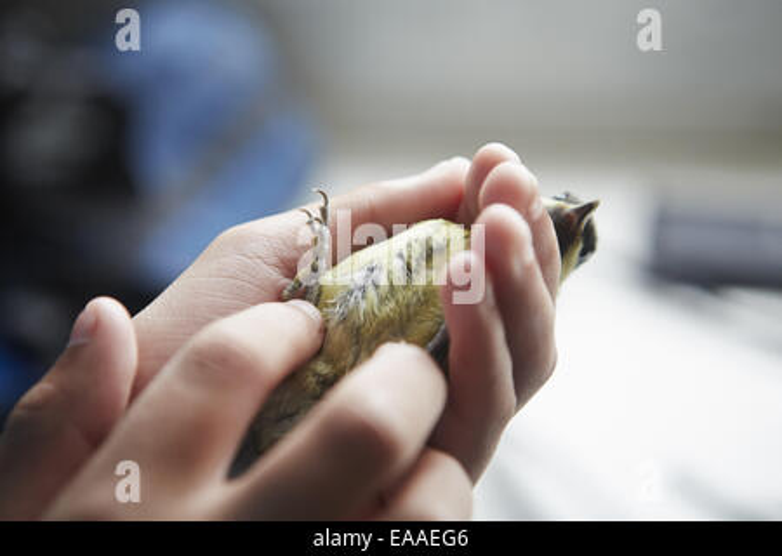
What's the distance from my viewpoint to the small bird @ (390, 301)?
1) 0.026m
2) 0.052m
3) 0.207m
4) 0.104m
3
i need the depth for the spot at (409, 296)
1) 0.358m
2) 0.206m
2
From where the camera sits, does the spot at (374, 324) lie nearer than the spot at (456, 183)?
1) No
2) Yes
2
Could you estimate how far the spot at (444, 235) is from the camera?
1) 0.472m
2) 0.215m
2
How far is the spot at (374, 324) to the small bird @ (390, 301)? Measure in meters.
0.006m.
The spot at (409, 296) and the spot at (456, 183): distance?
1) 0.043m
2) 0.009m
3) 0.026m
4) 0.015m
1
